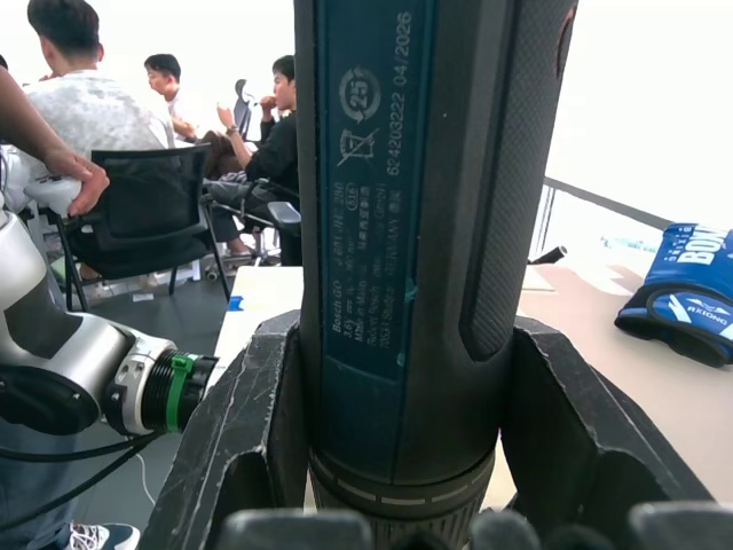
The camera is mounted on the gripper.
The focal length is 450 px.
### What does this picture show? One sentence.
It's a close-up of a Bosch handheld power tool held between dark gripper jaws, with people and a robot arm in the room behind it.

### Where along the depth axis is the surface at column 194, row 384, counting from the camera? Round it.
approximately 31 cm

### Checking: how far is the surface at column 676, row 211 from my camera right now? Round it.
approximately 96 cm

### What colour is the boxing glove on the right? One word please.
Blue

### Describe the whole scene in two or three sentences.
A gripper holds a dark Bosch power tool upright, close to the camera, with its label facing us. Behind it are a pale table with a boxing glove on the right and a white and black robot arm on the left. Several people are sitting in the bright room in the background.

